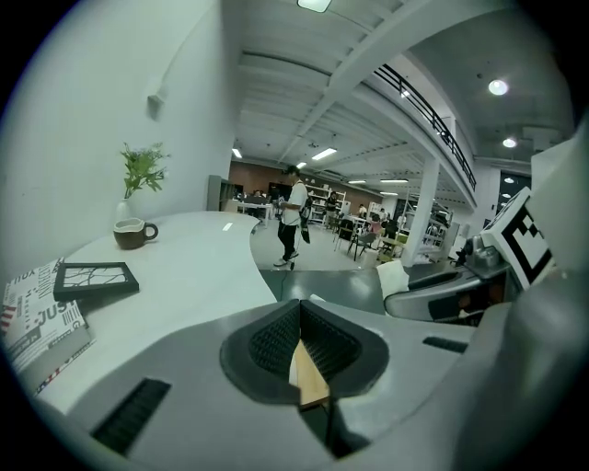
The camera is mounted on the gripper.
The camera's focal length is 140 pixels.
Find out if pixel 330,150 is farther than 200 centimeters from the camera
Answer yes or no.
yes

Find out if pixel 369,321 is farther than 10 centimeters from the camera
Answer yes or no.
no

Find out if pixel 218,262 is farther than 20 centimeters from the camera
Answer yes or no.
yes

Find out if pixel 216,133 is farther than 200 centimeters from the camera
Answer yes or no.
no

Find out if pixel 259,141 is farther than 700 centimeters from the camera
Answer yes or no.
no

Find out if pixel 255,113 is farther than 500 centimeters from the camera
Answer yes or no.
no

